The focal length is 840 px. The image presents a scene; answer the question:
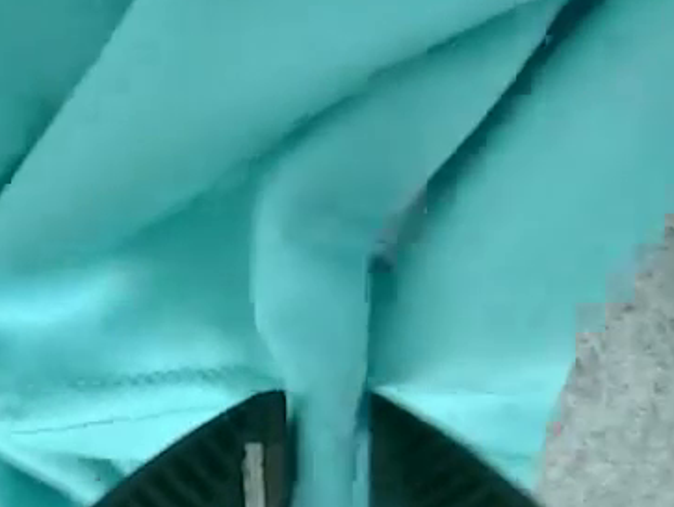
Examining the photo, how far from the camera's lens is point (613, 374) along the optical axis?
184 mm

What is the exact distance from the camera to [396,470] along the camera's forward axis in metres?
0.114

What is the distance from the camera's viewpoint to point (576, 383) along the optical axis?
7.25 inches

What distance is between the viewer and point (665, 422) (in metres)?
0.190

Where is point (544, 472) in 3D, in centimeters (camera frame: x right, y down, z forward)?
(4.8, 5.1, 19.3)

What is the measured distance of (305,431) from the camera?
13.0cm

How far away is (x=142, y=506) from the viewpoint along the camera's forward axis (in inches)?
3.99

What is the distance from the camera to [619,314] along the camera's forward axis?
17.8cm

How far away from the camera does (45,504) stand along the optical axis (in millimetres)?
151

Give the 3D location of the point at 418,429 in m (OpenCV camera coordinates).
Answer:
(0.012, 0.025, 0.120)

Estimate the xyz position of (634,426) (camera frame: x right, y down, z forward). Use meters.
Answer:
(0.067, 0.039, 0.190)

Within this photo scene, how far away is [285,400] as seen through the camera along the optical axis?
130mm
